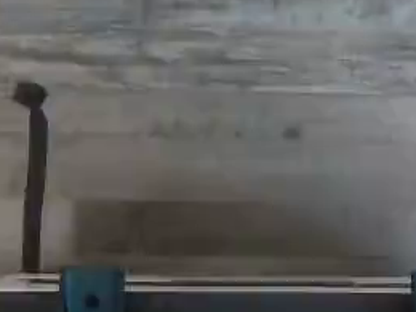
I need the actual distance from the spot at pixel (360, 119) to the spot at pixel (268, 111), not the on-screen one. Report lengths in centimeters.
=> About 9.4cm
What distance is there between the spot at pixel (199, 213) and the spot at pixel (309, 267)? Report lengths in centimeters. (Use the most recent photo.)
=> About 12.5cm
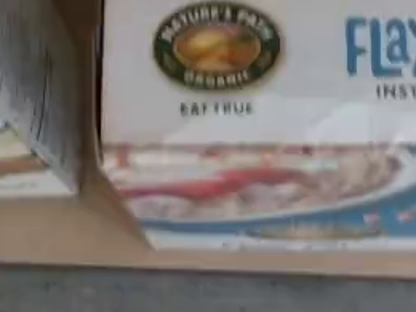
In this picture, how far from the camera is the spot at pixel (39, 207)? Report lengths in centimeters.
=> About 41.8cm
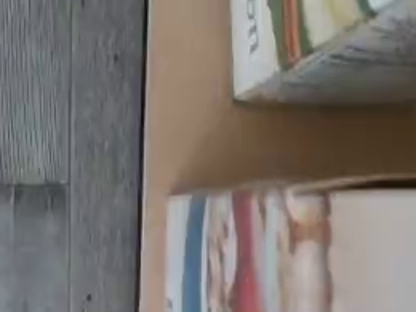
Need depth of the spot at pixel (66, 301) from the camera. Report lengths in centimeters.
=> About 39.5cm
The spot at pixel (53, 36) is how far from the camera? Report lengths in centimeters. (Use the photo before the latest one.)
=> About 33.7cm
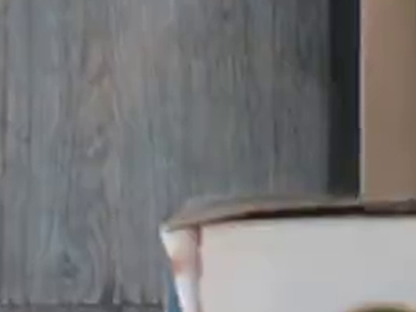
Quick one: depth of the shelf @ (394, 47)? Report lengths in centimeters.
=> About 41.7cm
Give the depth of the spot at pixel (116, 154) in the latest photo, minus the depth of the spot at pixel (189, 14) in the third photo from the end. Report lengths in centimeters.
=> 25.9cm
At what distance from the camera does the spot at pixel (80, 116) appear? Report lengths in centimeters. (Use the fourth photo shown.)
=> About 48.0cm
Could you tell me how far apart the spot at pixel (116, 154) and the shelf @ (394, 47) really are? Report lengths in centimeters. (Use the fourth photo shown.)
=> About 14.8cm
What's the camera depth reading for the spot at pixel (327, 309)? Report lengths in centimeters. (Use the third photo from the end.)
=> About 48.7cm
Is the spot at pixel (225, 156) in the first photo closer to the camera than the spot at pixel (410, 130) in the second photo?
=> No
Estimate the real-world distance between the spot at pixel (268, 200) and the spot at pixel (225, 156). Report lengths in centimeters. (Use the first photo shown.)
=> About 6.3cm
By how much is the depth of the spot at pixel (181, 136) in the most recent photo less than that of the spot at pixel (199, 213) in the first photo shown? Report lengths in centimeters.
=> 49.9cm
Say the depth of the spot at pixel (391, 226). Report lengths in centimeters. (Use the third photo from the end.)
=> About 31.9cm
